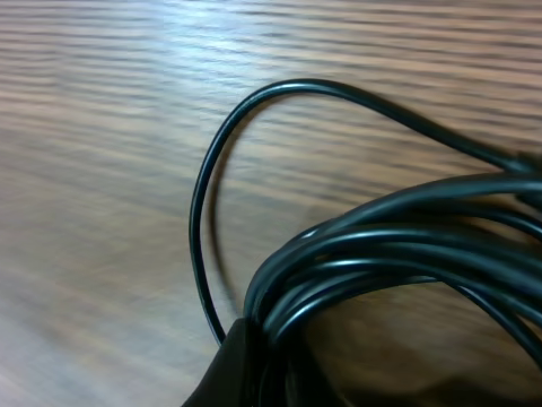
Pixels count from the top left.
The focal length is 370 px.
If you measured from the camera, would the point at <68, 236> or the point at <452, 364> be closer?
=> the point at <452, 364>
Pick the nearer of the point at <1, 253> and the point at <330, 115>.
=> the point at <330, 115>
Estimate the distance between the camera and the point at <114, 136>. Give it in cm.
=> approx. 12.4 cm
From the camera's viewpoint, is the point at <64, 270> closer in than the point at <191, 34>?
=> nope
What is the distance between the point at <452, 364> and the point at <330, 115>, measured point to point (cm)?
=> approx. 7.4 cm
